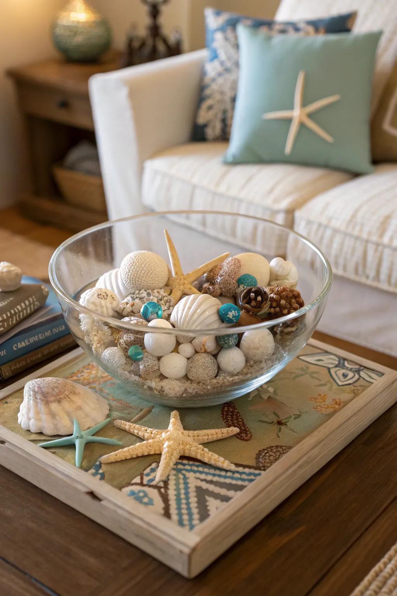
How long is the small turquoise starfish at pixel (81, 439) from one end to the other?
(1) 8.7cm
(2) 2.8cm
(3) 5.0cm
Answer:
1
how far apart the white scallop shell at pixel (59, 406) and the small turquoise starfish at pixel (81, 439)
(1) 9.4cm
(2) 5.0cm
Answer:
2
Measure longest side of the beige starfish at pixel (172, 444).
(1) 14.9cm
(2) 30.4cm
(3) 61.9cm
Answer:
1
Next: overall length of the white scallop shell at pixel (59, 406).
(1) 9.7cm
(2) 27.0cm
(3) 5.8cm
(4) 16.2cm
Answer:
1
